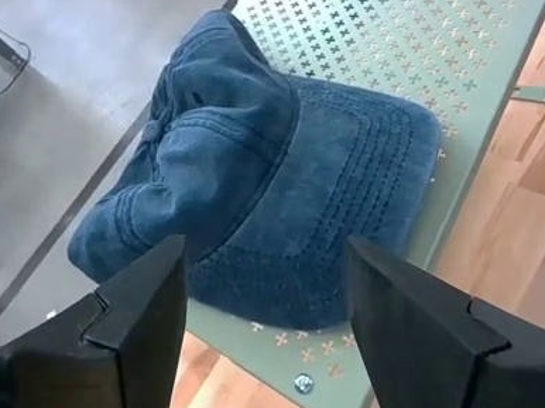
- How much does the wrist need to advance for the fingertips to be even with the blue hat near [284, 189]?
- Approximately 12.4 cm.
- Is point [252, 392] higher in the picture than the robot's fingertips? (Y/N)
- N.
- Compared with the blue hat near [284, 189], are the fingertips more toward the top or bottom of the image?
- Bottom.
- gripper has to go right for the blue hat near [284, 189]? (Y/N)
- Y.
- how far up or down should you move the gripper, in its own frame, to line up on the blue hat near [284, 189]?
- 2.7 cm down.
